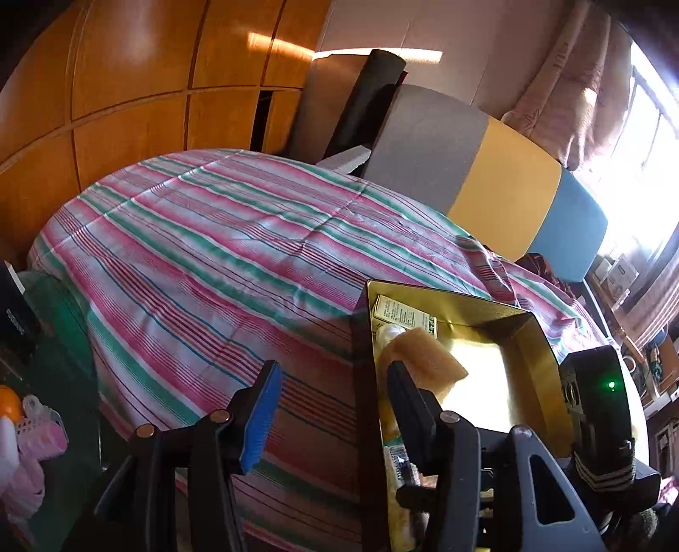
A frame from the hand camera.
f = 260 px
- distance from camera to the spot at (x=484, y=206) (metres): 0.848
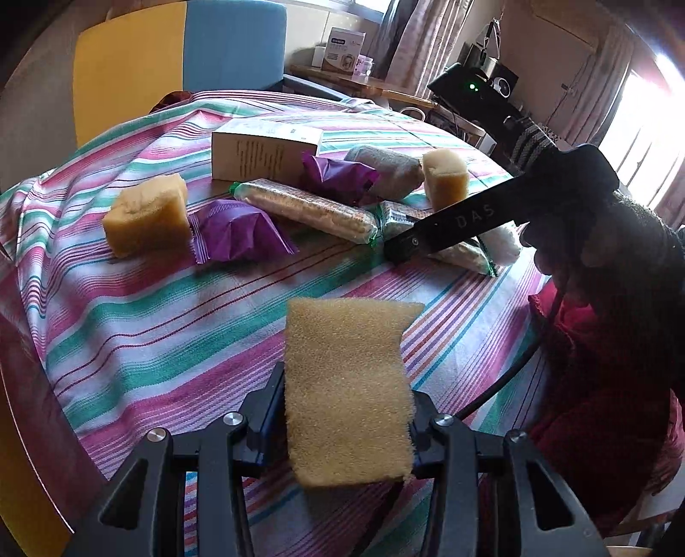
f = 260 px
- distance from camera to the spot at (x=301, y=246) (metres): 0.182
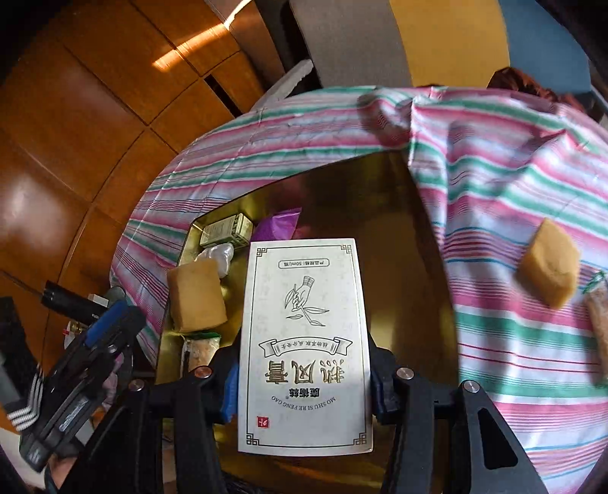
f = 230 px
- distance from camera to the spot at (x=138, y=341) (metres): 0.336
